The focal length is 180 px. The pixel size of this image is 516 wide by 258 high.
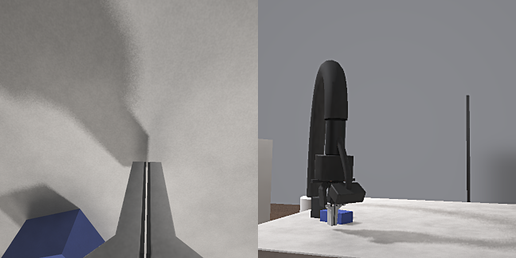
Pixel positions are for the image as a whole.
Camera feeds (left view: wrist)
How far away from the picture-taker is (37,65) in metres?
0.071

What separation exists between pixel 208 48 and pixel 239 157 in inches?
2.13

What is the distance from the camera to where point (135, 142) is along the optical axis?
0.272ft

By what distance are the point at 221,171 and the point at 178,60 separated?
6.0 centimetres

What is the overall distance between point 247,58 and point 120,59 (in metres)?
0.047

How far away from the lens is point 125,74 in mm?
68

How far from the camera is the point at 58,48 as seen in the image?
0.067 meters

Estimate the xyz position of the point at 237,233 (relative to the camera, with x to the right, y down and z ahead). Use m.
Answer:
(0.071, 0.069, 0.109)

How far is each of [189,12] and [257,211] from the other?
0.112 m

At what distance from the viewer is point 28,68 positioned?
0.235 ft

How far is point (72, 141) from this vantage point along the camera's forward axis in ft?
0.284

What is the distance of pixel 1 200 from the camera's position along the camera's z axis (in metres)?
0.113

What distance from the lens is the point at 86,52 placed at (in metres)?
0.066

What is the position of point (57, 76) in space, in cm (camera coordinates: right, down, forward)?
(-2.8, -2.1, 7.2)

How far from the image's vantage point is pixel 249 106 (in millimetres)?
68

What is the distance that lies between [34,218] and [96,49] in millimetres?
112

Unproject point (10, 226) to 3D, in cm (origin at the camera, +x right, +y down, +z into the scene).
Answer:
(-7.9, 6.6, 12.6)
